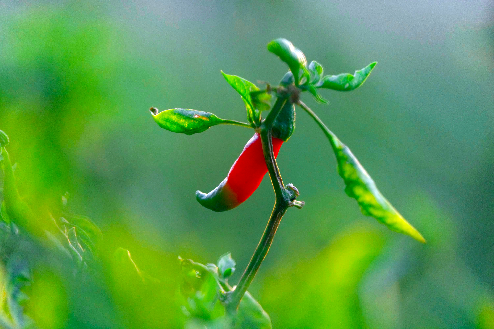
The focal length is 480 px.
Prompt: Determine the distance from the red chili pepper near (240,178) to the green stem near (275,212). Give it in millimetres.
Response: 29 millimeters

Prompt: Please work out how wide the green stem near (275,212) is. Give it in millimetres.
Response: 4 millimeters

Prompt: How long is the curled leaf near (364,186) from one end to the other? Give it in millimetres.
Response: 54 millimeters

